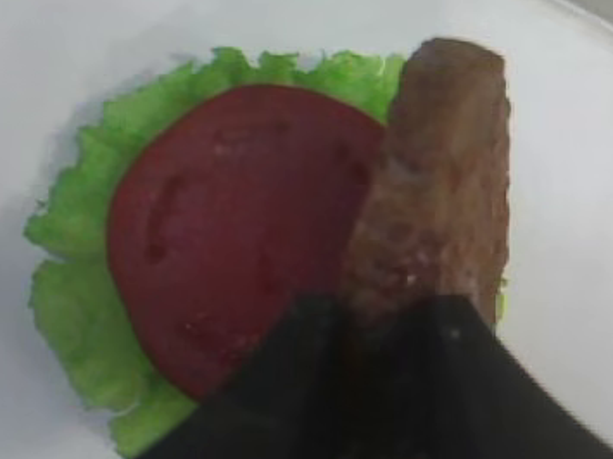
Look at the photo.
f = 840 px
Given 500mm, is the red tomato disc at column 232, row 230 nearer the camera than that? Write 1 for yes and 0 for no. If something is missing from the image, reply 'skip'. 1
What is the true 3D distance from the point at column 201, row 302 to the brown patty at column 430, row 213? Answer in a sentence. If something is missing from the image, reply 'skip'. The 3D distance between the point at column 201, row 302 and the brown patty at column 430, row 213 comes to 108mm.
